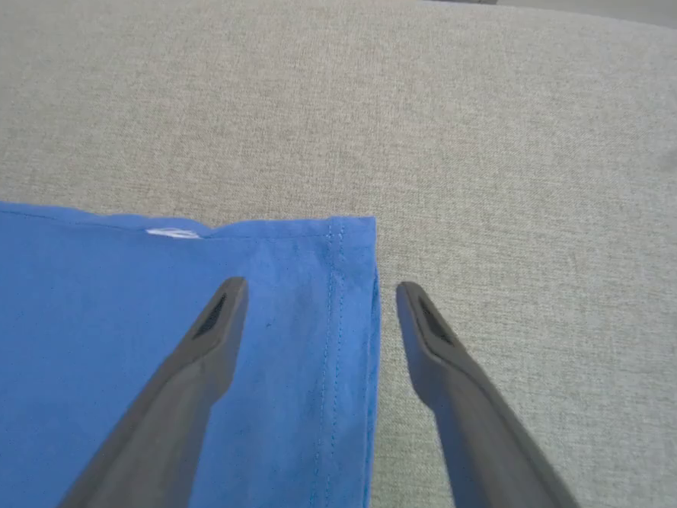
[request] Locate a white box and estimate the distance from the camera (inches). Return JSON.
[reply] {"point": null, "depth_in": null}
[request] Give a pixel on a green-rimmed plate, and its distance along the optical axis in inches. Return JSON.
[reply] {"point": null, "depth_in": null}
